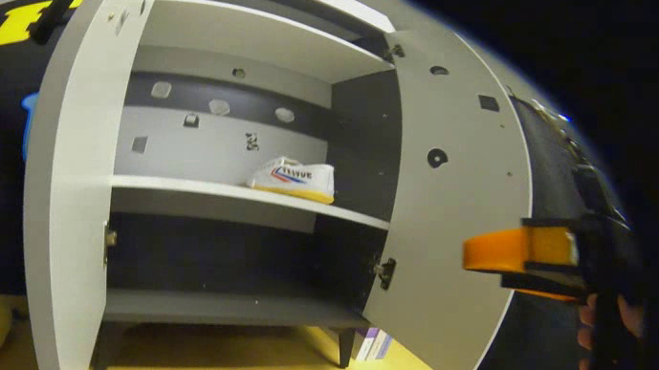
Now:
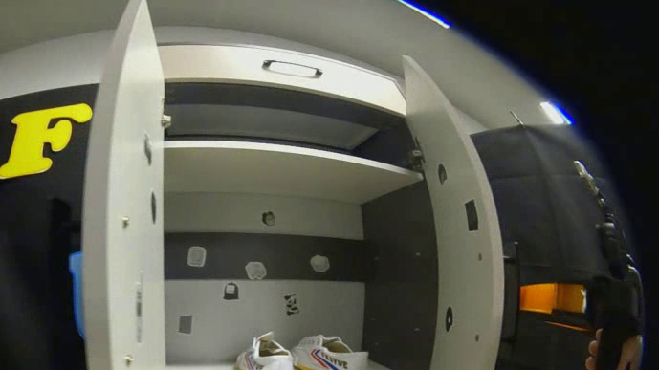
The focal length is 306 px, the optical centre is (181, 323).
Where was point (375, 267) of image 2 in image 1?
[340, 128]
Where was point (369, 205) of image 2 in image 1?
[340, 84]
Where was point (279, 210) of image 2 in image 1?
[251, 69]
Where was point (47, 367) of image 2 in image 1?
out of view
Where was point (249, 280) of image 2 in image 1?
[211, 114]
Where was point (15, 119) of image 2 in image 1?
out of view
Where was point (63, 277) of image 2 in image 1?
[17, 114]
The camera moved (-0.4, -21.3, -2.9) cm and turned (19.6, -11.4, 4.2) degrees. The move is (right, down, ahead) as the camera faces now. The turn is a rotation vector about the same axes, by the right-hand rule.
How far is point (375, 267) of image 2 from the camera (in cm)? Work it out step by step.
Same point in image 1: (340, 128)
Lens distortion: too large to triangulate
Estimated depth: about 61.8 cm
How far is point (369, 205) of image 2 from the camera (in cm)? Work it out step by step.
Same point in image 1: (340, 84)
Lens distortion: too large to triangulate
Estimated depth: about 59.6 cm
